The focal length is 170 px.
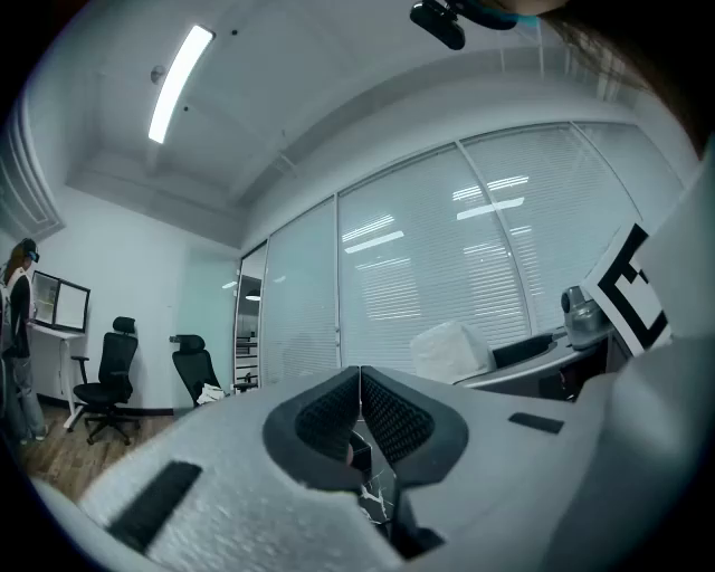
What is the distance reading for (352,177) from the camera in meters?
1.451

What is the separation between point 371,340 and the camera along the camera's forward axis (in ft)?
3.337

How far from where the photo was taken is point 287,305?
5.012 feet

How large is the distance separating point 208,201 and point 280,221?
1659 millimetres

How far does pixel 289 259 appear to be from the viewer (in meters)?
1.662

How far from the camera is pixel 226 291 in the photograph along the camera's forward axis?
2.288 metres

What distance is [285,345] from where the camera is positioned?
1.433m

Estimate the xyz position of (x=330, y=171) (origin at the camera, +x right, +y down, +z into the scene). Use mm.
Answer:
(-307, -1279, 1675)

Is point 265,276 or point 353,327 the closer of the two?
point 353,327

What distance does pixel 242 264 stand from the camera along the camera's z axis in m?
2.589

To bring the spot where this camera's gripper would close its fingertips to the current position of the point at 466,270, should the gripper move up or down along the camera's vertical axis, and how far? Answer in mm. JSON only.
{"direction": "up", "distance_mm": 128}

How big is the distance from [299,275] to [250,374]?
2.463 meters

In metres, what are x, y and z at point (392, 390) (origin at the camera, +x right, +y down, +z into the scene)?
(0.017, 0.052, 0.074)

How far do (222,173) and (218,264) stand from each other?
1538 mm

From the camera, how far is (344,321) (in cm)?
115.1

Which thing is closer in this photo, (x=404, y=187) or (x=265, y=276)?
(x=404, y=187)

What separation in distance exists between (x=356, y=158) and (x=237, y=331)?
294.6 cm

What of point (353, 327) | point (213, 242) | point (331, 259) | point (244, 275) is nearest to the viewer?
point (353, 327)

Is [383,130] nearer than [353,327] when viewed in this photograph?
No

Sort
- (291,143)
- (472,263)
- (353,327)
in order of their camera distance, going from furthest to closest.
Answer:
(291,143) > (353,327) > (472,263)

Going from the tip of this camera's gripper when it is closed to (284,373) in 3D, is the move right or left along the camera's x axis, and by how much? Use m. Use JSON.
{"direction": "left", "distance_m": 0.680}

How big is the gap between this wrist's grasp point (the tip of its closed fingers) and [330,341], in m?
1.142

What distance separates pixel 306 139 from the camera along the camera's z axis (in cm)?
189.4

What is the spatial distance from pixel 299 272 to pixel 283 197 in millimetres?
1386

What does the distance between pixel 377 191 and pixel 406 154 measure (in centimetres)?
40.9

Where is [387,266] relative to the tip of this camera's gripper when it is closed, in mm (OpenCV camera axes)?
(184, -172, 961)

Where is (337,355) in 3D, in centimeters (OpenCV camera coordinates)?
(-13.2, 48.5, 109.0)
